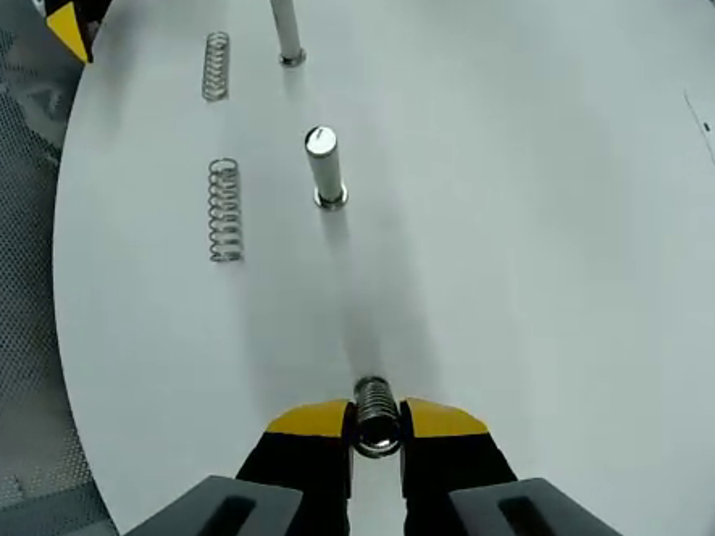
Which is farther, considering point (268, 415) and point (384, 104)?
point (384, 104)

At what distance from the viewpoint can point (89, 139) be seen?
0.17 metres

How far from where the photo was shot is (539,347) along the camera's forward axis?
15.5 cm

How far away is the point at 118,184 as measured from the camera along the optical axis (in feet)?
0.55

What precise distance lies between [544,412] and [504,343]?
0.05 metres

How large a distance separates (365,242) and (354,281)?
0.76 inches

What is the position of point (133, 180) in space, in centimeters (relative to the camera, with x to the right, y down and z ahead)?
(-13.4, -5.1, 16.8)

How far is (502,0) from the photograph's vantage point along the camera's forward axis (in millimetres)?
198

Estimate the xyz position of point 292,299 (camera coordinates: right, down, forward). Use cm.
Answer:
(-3.0, 1.5, 15.8)

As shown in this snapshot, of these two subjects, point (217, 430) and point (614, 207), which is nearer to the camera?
point (217, 430)

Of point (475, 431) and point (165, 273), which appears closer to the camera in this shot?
point (475, 431)

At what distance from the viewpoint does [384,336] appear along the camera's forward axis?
0.510 ft

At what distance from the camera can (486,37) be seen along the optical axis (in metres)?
0.19

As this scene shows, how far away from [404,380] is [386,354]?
15 mm

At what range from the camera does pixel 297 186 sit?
167 millimetres

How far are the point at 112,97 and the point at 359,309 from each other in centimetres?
22.9

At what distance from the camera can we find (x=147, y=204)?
165 mm

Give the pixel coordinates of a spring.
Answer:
[376, 404]
